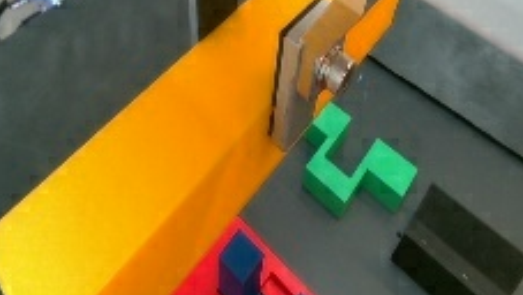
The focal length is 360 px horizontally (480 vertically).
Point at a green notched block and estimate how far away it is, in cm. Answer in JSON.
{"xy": [383, 171], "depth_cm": 46.6}
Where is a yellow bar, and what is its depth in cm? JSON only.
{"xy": [81, 263], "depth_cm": 11.5}
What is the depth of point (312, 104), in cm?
14.7
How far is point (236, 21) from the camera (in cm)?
17.0
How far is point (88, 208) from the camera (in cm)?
12.3
